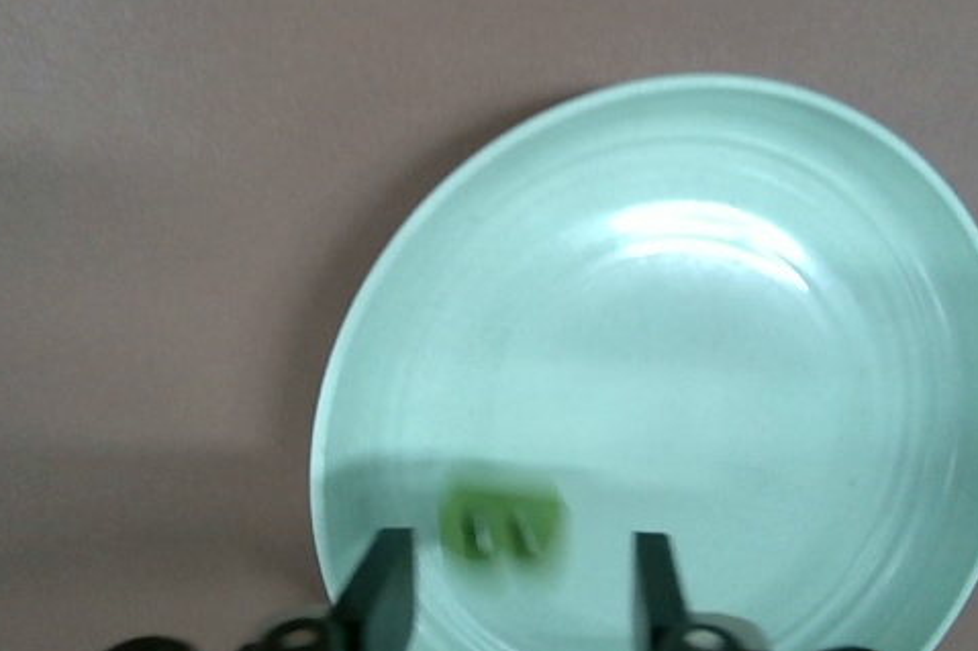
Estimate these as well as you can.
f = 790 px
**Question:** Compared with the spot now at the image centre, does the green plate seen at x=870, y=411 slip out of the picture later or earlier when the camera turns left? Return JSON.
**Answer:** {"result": "earlier"}

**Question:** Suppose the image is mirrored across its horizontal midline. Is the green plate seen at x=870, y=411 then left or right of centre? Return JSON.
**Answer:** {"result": "right"}

